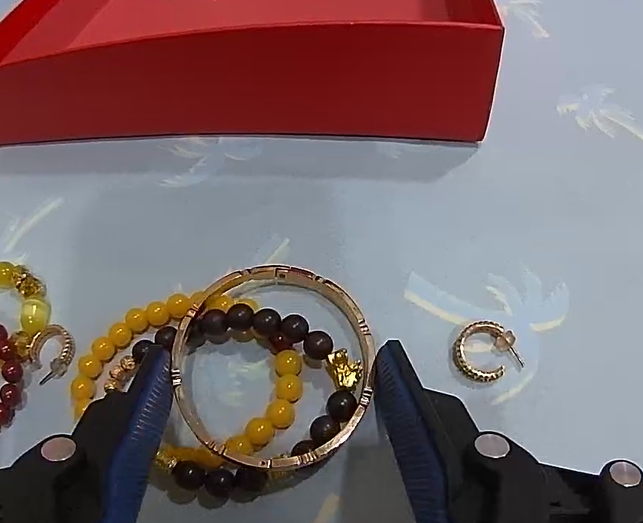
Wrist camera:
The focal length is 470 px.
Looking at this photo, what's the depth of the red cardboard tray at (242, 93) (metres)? About 0.164 m from the camera.
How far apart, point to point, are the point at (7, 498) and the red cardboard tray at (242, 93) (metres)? I get 0.148 m.
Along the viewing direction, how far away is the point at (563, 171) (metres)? It's about 0.163 m away.
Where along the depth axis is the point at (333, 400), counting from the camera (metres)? Roughly 0.122 m from the viewpoint.
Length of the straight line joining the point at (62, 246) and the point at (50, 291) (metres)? I'd say 0.020 m.
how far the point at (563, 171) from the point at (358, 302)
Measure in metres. Best guess: 0.096 m.
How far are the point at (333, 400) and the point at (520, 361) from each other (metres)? About 0.055 m.
